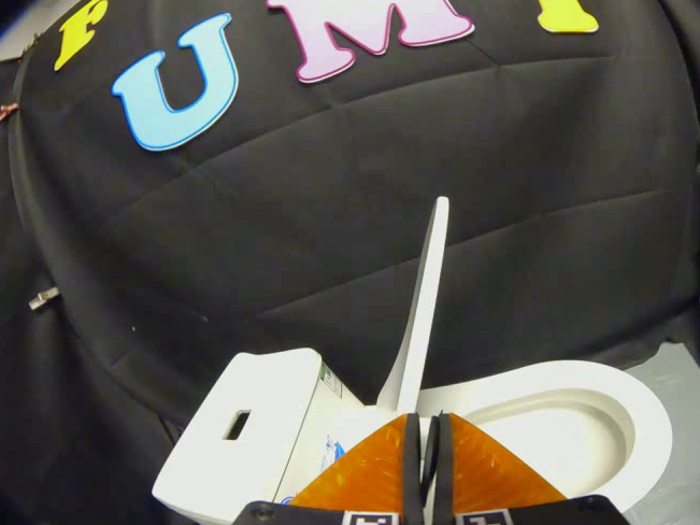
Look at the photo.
Input: Quick one: depth of the seat at pixel <581, 413>? [cm] No need to be exact.
Output: 44 centimetres
Input: Quick one: depth of the tank at pixel <247, 424>? [cm] No need to be exact.
Output: 41 centimetres
Input: Quick one: depth of the spot at pixel <388, 109>? [cm] No need to be exact.
Output: 61 centimetres
Input: Quick one: depth of the spot at pixel <439, 383>? [cm] No need to be exact.
Output: 84 centimetres
Input: Quick one: depth of the spot at pixel <472, 335>? [cm] No need to be exact.
Output: 78 centimetres
Input: Quick one: depth of the spot at pixel <656, 70>? [cm] No need to be exact.
Output: 47 centimetres
Input: From the camera, how far is the spot at pixel <556, 31>? [cm] No need to be exact.
Output: 49 centimetres
Input: More than 29 centimetres between the camera and the spot at pixel <505, 380>? True or false?
Output: True
